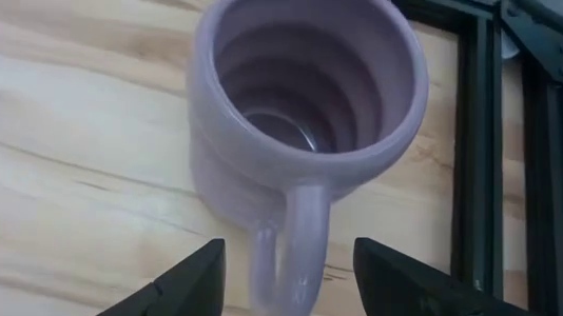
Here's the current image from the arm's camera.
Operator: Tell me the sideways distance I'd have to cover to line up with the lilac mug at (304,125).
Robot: 0.017 metres to the right
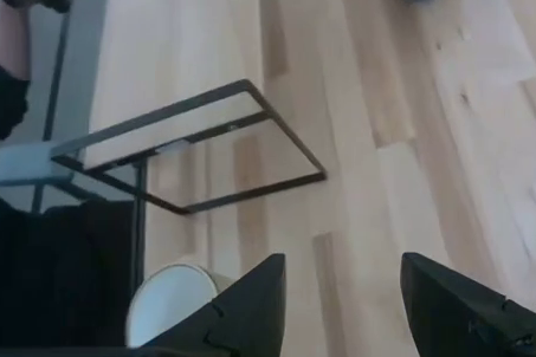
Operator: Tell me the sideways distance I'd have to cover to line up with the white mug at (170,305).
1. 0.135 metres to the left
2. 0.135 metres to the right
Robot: 1. 0.135 metres to the left
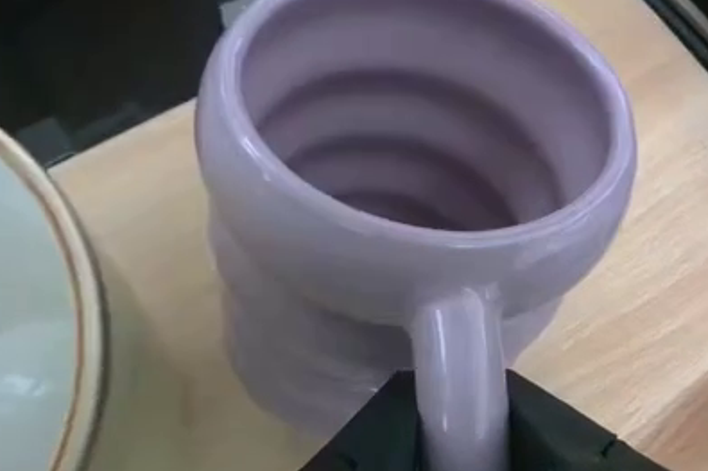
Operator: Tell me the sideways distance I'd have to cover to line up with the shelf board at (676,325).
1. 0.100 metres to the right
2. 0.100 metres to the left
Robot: 1. 0.100 metres to the right
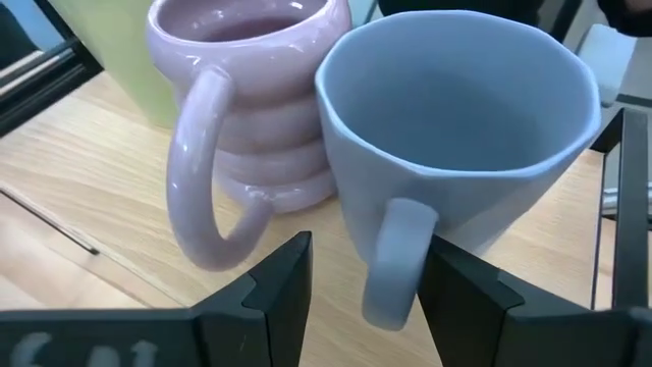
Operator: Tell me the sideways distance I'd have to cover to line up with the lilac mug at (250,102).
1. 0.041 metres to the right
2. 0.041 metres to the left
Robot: 2. 0.041 metres to the left
